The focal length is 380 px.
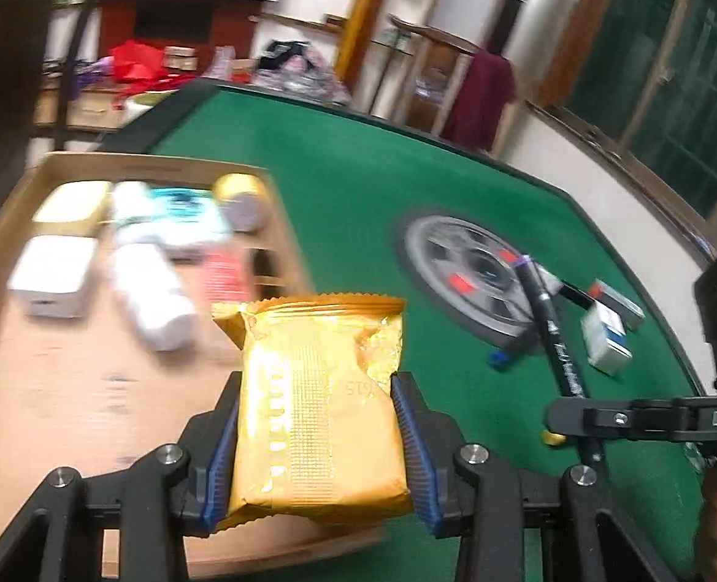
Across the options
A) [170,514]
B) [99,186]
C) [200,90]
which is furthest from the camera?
[200,90]

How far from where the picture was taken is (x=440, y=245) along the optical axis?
404 millimetres

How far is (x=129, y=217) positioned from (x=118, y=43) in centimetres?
243.2

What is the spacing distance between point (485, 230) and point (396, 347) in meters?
0.406

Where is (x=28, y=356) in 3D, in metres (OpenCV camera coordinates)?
(-0.183, 0.039, 0.149)

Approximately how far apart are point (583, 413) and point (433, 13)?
7.339ft

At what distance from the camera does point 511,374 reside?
0.974ft

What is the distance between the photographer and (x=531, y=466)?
0.763ft

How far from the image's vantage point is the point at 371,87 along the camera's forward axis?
2.075 m

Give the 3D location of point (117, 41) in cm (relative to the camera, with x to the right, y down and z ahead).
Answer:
(-145.2, -156.1, 159.6)

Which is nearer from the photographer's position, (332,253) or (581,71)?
(332,253)

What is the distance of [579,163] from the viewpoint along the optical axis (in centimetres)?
156.2

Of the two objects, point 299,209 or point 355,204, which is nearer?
point 299,209

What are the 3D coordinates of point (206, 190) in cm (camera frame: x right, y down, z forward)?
(-13.1, -8.8, 30.2)

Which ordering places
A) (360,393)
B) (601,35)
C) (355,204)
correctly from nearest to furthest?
(360,393) → (355,204) → (601,35)

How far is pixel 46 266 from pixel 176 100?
43.7 cm

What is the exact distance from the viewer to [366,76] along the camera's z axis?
6.633ft

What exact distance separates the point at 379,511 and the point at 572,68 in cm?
237.8

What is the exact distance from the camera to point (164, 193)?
262 millimetres

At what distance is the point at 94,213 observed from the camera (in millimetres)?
218

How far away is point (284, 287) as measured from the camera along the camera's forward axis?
0.805ft

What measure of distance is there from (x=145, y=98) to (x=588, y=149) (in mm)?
2160

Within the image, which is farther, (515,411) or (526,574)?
(515,411)
